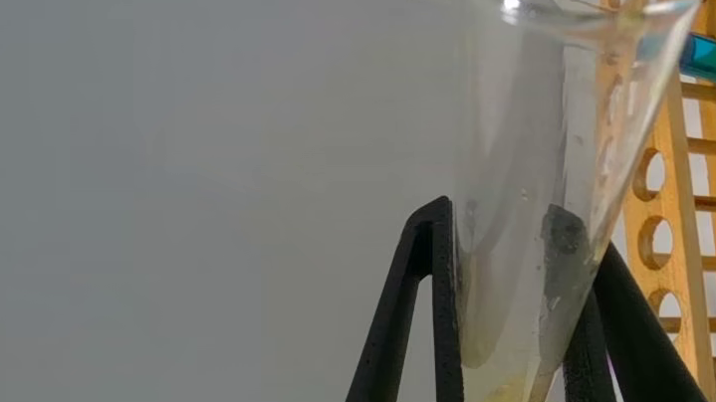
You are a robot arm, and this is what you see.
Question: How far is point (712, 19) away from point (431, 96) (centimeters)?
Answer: 20.4 cm

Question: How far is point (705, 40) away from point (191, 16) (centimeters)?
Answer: 33.0 cm

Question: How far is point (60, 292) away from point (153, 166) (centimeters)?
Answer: 9.4 cm

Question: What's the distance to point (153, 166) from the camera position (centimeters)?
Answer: 43.6 cm

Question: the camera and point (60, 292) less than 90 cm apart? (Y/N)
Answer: Y

